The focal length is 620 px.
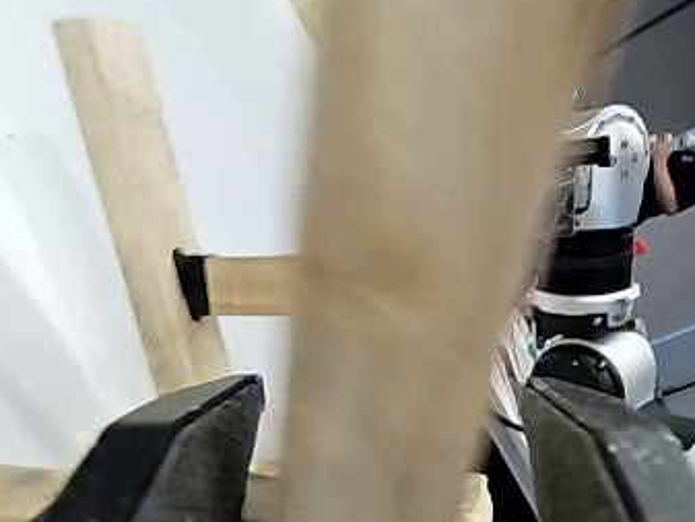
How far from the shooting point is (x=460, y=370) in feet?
0.236

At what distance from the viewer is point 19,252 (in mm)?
314

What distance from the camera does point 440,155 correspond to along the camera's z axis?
6.6 cm

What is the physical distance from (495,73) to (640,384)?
386 mm

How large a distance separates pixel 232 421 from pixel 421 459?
3.0 centimetres

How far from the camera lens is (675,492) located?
0.058 metres

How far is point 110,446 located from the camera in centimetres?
7.0

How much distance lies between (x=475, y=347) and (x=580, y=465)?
0.061 ft

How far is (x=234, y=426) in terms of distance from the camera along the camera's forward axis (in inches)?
3.49

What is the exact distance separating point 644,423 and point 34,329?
0.290 m

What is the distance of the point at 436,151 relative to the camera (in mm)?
66

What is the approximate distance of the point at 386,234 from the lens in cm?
7.0

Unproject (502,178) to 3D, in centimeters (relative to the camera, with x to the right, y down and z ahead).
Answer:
(1.6, -0.8, 6.5)

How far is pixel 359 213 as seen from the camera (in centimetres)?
7.0

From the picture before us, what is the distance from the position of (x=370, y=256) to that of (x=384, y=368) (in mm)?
13

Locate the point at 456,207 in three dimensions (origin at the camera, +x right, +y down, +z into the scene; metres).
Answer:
(0.012, -0.006, 0.067)

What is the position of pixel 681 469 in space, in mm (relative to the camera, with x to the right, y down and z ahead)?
(36, 22, 61)
